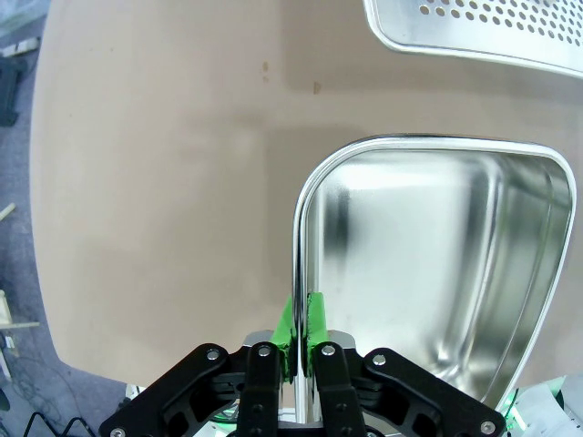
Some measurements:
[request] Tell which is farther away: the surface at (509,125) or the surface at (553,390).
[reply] surface at (553,390)
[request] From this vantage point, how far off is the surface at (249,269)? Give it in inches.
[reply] 14.4
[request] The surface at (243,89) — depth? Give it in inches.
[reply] 12.8
